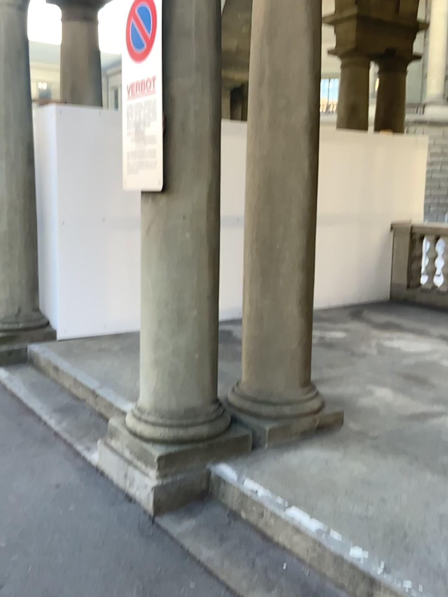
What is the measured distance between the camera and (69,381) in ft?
15.2

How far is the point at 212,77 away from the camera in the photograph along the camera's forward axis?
3.10 m

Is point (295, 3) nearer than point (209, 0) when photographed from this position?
No

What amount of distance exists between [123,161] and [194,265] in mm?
661

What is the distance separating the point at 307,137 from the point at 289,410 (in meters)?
1.51

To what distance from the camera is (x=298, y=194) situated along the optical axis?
11.5 feet

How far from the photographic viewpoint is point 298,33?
132 inches

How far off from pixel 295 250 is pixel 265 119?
74 cm

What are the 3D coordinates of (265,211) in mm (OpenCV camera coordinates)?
(234, -485, 3549)

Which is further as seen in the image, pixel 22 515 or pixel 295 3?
pixel 295 3

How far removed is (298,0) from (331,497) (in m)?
2.49

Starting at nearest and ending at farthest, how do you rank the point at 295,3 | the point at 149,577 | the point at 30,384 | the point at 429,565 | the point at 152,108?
the point at 429,565 < the point at 149,577 < the point at 152,108 < the point at 295,3 < the point at 30,384

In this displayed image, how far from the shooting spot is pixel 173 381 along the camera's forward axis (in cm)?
327

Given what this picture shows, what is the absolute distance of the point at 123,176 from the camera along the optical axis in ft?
10.7

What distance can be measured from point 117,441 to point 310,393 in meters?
1.14

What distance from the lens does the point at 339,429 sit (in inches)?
143

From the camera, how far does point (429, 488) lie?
9.57 feet

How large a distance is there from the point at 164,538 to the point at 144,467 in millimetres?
472

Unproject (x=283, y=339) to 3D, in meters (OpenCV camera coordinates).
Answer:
(0.34, 0.23, 3.65)

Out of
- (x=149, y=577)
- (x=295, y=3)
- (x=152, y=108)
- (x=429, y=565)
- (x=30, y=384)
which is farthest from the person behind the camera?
(x=30, y=384)

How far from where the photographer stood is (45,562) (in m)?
2.63

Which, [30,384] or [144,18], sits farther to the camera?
[30,384]

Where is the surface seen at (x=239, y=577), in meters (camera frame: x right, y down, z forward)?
(0.06, 1.09, 2.53)
